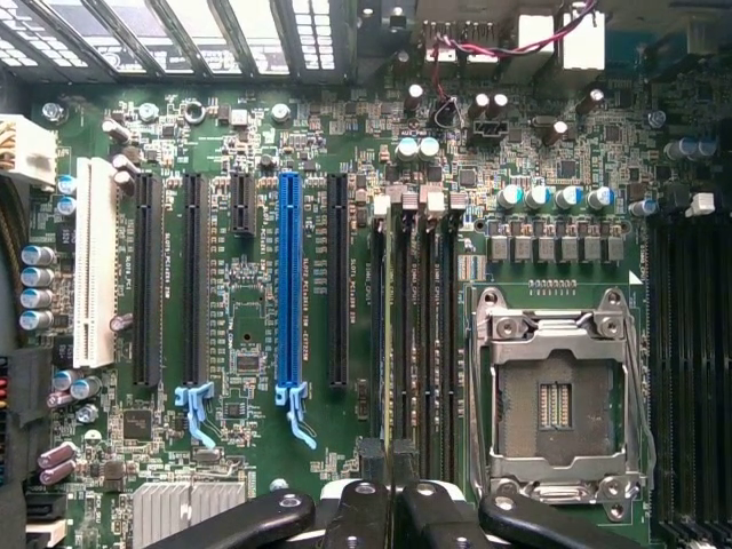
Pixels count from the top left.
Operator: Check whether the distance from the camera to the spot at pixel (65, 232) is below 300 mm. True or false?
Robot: true
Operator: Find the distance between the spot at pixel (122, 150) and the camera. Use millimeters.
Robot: 198 mm
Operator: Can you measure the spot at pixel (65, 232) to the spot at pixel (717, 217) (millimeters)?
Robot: 287 mm
